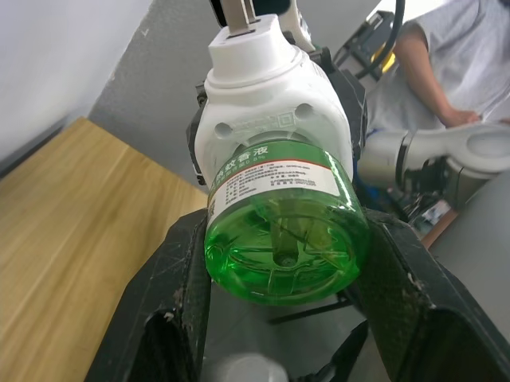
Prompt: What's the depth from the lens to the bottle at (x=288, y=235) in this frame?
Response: That's 7.4 cm.

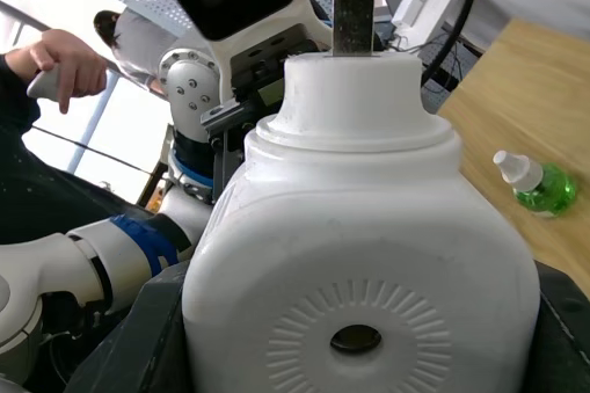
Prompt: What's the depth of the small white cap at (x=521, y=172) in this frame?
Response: That's 38.4 cm.

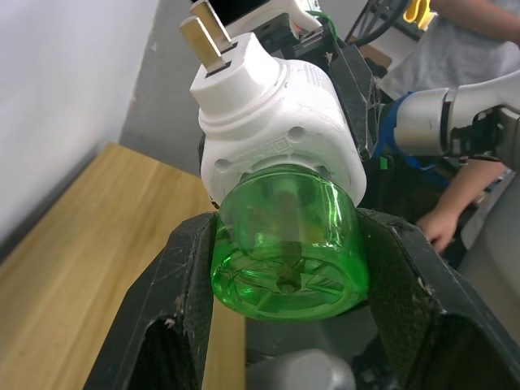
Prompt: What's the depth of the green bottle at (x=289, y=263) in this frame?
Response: That's 7.9 cm.

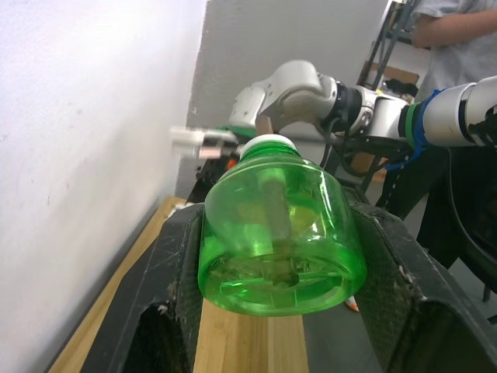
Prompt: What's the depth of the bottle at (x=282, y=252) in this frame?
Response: That's 6.8 cm.

